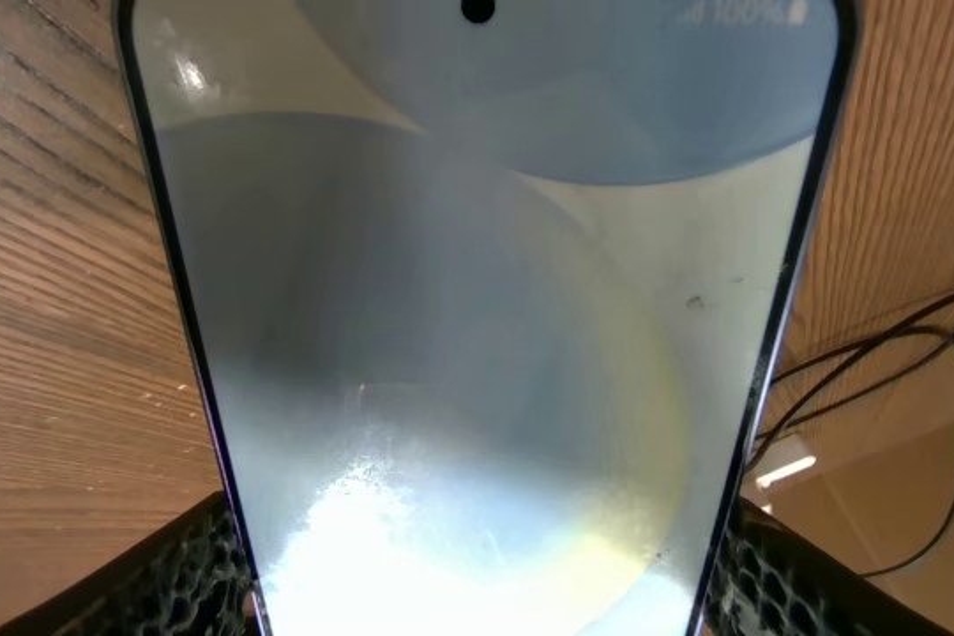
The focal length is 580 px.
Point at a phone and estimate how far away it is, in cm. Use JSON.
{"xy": [488, 186], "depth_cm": 6.4}
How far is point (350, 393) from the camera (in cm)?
7.6
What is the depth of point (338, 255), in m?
0.067
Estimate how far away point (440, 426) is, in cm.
7.7
